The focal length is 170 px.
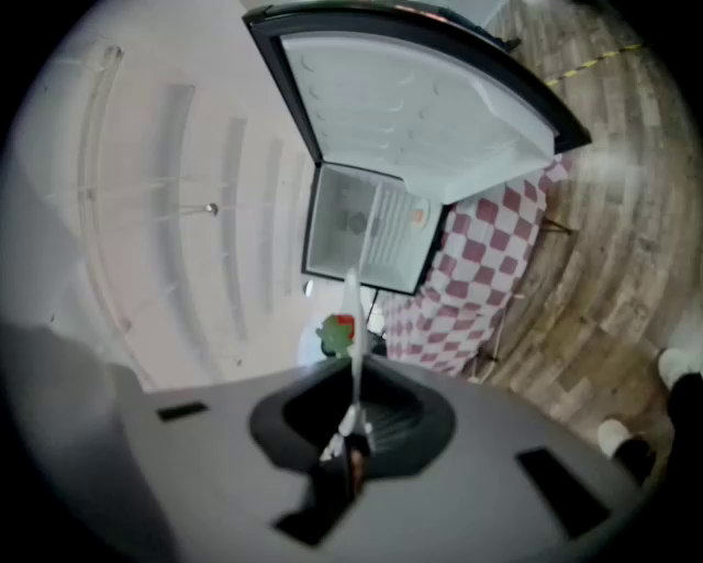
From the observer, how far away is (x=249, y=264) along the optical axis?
3.381 meters

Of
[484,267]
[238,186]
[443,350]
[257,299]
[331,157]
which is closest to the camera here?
[331,157]

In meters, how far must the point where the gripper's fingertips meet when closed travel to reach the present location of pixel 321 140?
0.437

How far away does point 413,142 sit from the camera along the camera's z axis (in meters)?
0.270

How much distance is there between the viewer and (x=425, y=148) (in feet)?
0.915

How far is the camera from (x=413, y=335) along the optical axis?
1.993 feet

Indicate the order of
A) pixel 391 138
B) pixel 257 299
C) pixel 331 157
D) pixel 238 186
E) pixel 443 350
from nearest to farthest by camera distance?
pixel 391 138
pixel 331 157
pixel 443 350
pixel 238 186
pixel 257 299

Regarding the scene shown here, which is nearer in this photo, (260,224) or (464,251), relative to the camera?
(464,251)

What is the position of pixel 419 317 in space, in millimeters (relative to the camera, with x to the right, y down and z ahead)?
(246, 154, 600)

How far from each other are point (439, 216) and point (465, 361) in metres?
0.675

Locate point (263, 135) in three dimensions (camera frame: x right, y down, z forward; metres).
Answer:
(-1.902, -2.934, 2.553)

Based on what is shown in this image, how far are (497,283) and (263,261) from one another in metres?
4.032

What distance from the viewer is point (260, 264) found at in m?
3.531

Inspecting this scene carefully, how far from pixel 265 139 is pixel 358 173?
378.9cm

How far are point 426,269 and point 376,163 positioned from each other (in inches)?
15.69

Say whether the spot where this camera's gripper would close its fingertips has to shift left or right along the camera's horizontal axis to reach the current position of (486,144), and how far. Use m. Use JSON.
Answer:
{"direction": "right", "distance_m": 0.237}

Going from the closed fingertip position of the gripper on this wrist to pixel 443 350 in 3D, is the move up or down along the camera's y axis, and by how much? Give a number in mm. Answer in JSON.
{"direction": "down", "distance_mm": 257}

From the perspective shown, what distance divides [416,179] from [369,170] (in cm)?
13.6

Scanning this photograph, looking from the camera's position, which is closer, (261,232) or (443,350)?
(443,350)

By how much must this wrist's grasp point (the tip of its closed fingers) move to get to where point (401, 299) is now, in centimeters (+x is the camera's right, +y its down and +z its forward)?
(24.9, 6.4, 72.5)

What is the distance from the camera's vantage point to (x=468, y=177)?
0.977ft

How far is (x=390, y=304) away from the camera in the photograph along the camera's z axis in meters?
1.016

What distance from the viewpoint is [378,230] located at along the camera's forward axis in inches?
28.60

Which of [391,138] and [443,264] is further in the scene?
[443,264]

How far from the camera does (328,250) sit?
77.0 cm

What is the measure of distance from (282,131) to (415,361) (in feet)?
13.871

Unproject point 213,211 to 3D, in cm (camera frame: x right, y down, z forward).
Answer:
(-182.5, -84.6, 167.8)
